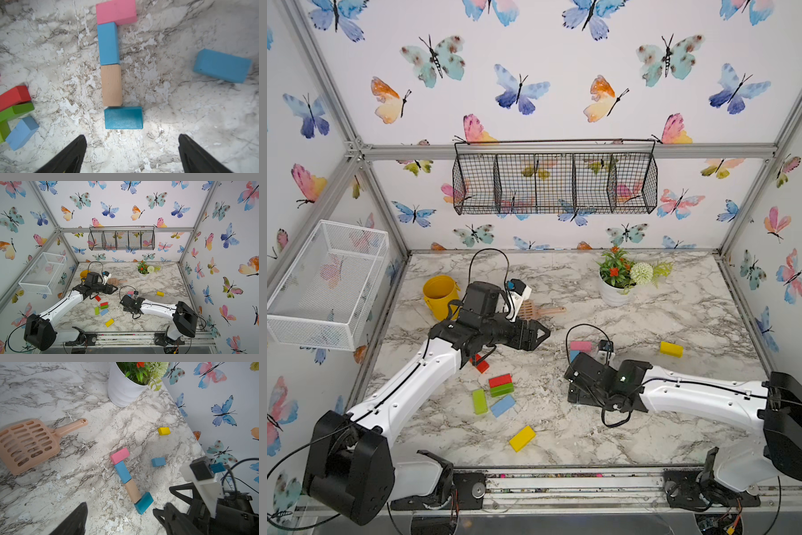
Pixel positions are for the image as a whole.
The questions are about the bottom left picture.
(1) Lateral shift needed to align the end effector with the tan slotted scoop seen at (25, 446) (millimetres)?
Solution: 204 mm to the left.
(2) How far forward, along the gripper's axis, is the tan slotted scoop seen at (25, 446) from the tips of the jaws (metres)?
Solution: 0.119 m.
